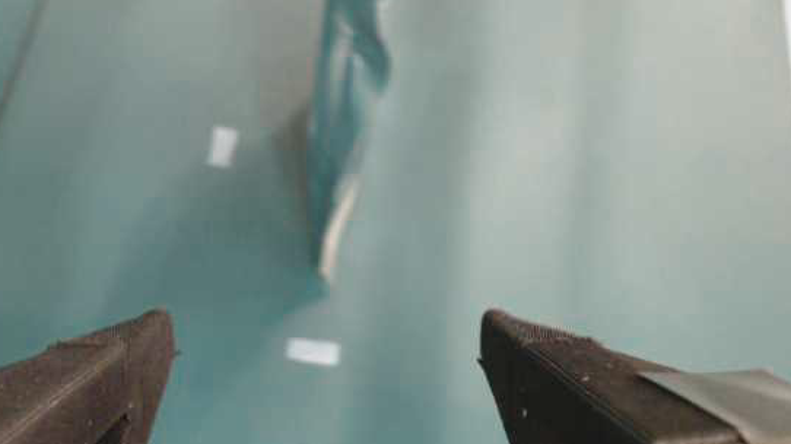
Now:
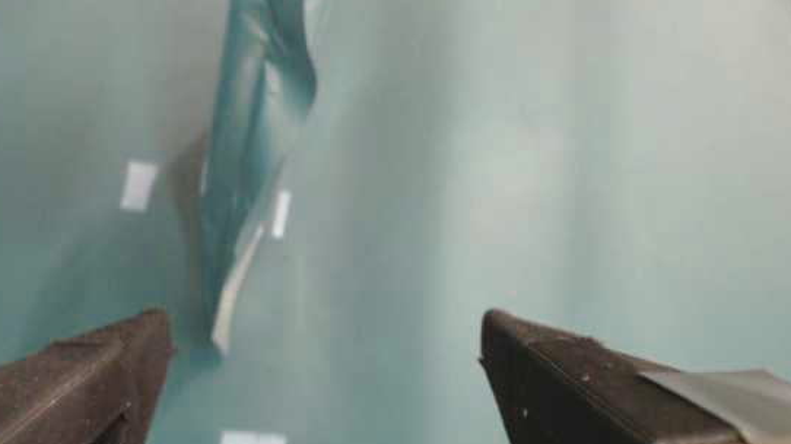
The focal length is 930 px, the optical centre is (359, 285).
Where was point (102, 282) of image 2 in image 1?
[211, 232]
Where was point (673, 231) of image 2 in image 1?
[663, 196]
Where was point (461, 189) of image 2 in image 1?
[491, 160]
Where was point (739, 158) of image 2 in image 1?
[723, 136]
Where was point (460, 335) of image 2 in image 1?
[487, 277]
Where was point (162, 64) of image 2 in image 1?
[252, 59]
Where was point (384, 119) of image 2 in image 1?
[429, 103]
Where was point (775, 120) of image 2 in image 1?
[757, 104]
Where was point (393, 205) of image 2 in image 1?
[435, 173]
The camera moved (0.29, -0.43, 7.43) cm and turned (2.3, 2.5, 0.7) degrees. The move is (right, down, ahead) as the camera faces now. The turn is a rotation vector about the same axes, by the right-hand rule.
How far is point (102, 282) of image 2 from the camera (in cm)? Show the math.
In image 1: (211, 232)
Lens distortion: small
Corrected for the turn = (211, 232) rotated by (-2.3, -2.5, -0.7) degrees = (169, 271)
Disparity in x = 169 - 102 = 67 px
Pixels from centre = 169 - 359 = -190 px
Depth = (focal length × move right - pixels from centre × move ahead) / disparity = (930 × 0.29 - (-190) × 7.43) / 67 = (269.7 - (-1411.7)) / 67 = 1681.4 / 67 = 25.1 cm
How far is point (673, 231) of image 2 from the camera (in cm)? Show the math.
In image 1: (663, 196)
Lens distortion: small
Corrected for the turn = (663, 196) rotated by (-2.3, -2.5, -0.7) degrees = (617, 231)
Disparity in x = 617 - 673 = -56 px
Pixels from centre = 617 - 359 = 258 px
Depth = (focal length × move right - pixels from centre × move ahead) / disparity = (930 × 0.29 - 258 × 7.43) / (-56) = (269.7 - 1916.94) / (-56) = -1647.24 / (-56) = 29.4 cm
